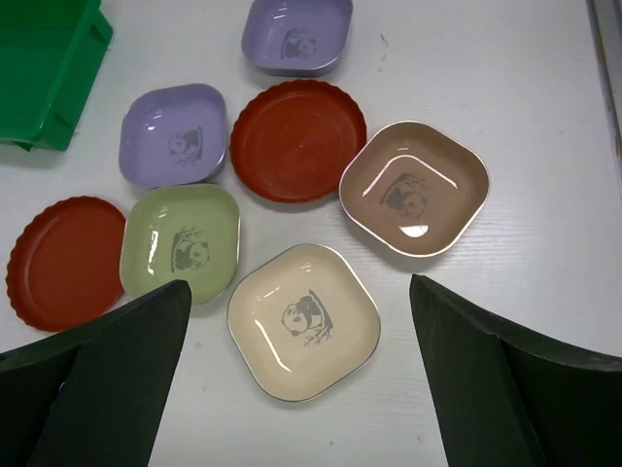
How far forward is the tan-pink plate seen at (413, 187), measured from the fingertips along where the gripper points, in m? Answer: 0.252 m
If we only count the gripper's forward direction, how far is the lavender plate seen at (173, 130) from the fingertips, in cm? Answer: 36.7 cm
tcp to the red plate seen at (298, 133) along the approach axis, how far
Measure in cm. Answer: 33.9 cm
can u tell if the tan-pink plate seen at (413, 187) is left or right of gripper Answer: right
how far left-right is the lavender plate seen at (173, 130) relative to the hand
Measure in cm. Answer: left: 18.4 cm
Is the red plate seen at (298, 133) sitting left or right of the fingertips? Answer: left
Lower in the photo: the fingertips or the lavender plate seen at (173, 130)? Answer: the fingertips
